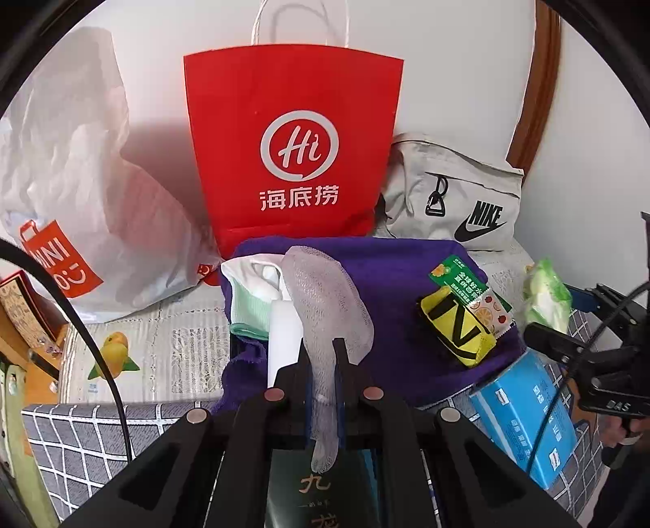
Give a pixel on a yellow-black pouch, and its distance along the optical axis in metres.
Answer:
(459, 328), 0.259 metres

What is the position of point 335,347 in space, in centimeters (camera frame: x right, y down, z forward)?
(0.7, 3.0, 11.1)

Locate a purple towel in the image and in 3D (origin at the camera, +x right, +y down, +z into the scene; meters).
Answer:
(386, 275), at (0.090, -0.009, 0.336)

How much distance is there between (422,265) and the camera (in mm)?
352

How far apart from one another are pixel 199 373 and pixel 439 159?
41.9 centimetres

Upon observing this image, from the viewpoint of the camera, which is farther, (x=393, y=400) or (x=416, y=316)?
(x=416, y=316)

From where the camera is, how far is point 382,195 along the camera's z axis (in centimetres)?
34.8

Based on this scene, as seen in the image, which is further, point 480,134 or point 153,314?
point 480,134

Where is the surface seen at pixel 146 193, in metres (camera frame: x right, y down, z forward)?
(-0.176, -0.089, 0.195)

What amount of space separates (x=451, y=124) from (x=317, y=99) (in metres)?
0.354

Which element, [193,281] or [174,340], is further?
[193,281]

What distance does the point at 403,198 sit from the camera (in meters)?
0.353

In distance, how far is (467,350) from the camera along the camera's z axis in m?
0.235

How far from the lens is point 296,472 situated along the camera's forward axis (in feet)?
0.430

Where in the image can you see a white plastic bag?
(82, 182)

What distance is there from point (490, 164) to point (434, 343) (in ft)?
1.055

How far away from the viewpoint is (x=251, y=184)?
10.22 inches

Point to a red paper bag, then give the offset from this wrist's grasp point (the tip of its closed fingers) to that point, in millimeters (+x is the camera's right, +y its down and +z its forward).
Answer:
[292,142], offset (-30, -181, 102)

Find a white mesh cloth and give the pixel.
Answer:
[325,301]

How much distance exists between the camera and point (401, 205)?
14.20 inches

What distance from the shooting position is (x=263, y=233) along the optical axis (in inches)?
12.43

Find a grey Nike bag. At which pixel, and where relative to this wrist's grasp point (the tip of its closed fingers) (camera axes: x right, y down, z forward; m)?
(459,195), offset (0.214, -0.168, 0.196)

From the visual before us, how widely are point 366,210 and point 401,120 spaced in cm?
20.8
